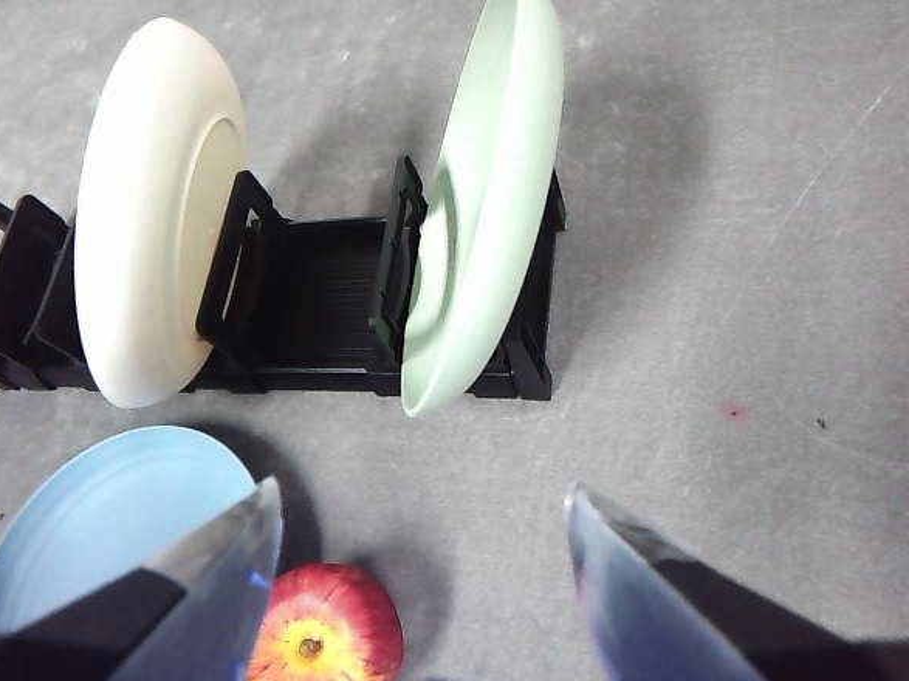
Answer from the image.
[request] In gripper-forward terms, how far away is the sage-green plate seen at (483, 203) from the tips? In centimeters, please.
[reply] 12.6 centimeters
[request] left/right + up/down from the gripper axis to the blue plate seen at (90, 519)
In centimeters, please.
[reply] 20.3 centimeters to the left / 16.6 centimeters down
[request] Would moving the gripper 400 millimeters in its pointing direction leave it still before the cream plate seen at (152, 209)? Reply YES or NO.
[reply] NO
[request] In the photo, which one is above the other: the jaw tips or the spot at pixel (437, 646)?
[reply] the jaw tips
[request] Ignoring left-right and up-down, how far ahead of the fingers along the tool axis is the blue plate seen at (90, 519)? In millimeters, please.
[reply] 258 millimeters
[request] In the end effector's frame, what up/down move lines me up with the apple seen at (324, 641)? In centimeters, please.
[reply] 14.2 centimeters down
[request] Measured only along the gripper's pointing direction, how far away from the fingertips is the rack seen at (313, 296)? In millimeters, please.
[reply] 322 millimeters
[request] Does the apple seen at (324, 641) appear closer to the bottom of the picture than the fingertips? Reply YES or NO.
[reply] YES
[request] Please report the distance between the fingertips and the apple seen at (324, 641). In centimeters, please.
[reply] 19.8 centimeters
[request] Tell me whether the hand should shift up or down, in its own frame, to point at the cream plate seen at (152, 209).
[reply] up
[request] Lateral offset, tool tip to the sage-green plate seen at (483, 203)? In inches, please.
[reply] 0.7 inches to the right
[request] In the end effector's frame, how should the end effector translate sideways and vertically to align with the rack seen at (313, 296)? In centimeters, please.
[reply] 7.1 centimeters to the left / 4.4 centimeters down
